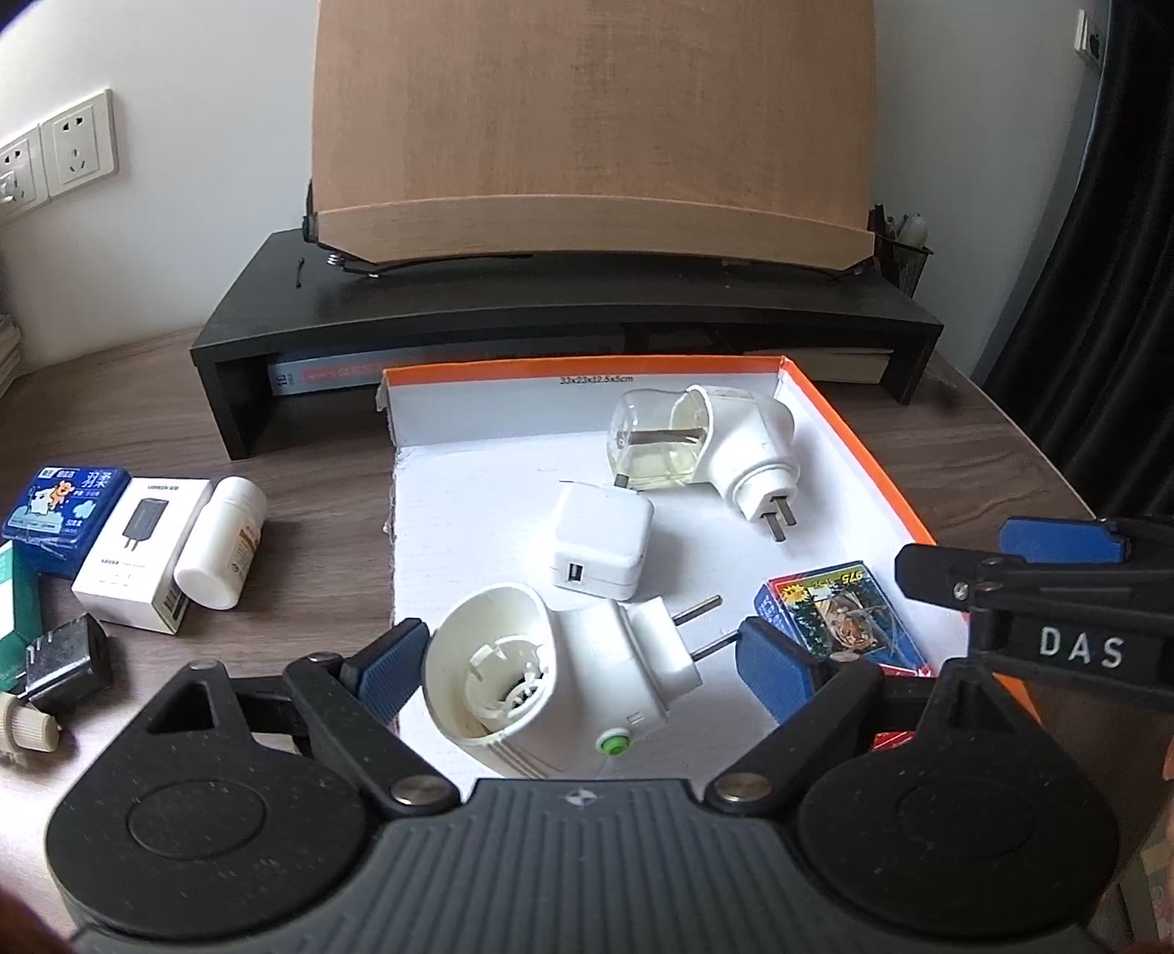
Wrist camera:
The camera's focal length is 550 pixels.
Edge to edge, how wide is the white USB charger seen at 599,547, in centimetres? approximately 3.9 centimetres
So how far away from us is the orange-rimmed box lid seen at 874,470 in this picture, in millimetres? approximately 236 millimetres
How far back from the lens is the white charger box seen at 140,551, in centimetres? approximately 18.7 centimetres
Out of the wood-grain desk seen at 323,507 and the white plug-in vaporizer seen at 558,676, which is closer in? the white plug-in vaporizer
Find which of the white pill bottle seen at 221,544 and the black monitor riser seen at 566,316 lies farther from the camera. the black monitor riser
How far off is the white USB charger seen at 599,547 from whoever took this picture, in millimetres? approximately 213 millimetres
